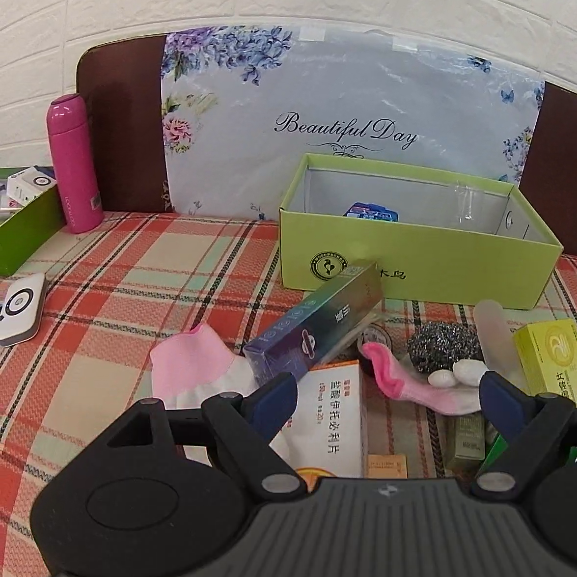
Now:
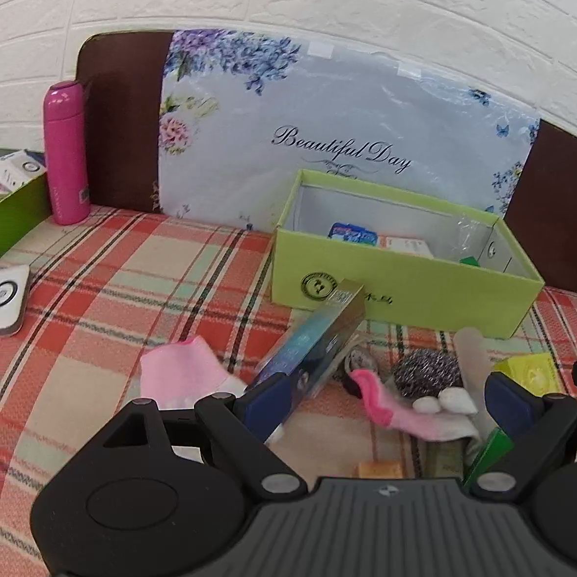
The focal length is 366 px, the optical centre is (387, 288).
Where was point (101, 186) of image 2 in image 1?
[113, 192]
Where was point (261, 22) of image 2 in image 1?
[251, 15]
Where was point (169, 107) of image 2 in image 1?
[170, 107]
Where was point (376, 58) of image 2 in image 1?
[369, 36]
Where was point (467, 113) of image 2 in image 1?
[469, 81]
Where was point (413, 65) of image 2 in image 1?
[408, 39]
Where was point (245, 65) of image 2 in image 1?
[240, 58]
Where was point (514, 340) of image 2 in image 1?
[538, 310]
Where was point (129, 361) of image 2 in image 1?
[142, 354]
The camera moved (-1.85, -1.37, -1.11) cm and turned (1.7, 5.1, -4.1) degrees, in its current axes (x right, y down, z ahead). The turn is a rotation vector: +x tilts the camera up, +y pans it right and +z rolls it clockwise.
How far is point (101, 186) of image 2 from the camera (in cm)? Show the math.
In image 1: (113, 192)
Lens distortion: too large to triangulate
Depth by eye: about 39.9 cm
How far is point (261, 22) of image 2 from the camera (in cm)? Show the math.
In image 1: (251, 15)
Lens distortion: too large to triangulate
Depth by eye: about 33.6 cm
